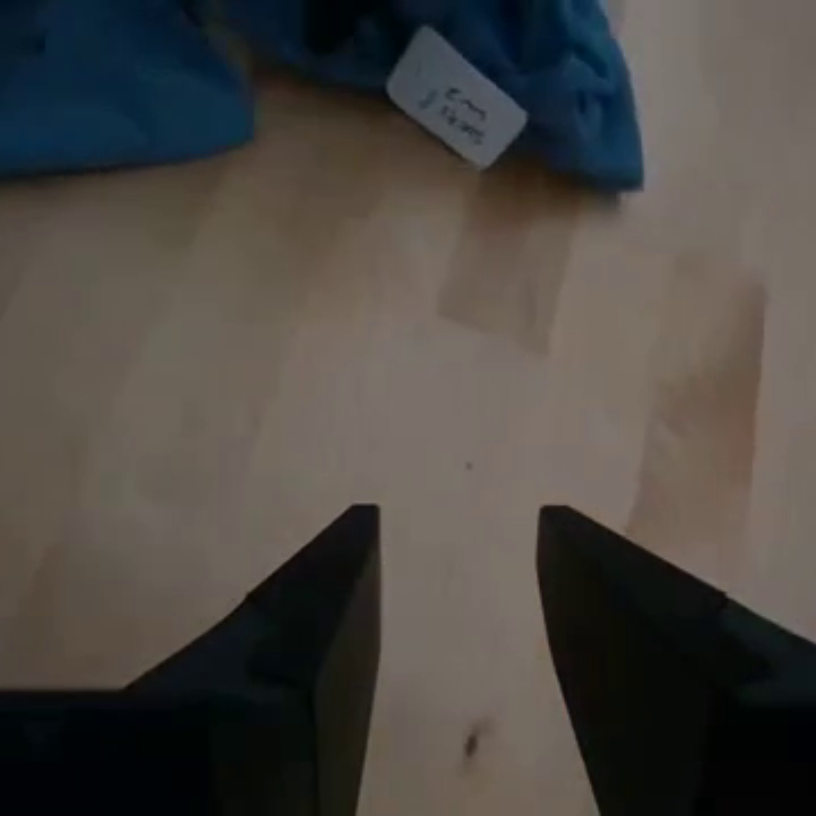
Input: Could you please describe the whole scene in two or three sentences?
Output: Two dark gripper jaws reach in from the bottom of the view, open above a pale wooden surface with some darker patches in its grain. At the top lies some blue fabric, with a white tag bearing dark handwriting-like marks resting against it.
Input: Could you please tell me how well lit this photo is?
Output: Dim, rather dark lighting.
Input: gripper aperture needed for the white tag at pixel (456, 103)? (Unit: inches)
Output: 1.2 inches
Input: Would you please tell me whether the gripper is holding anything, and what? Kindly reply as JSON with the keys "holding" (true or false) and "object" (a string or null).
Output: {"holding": false, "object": null}
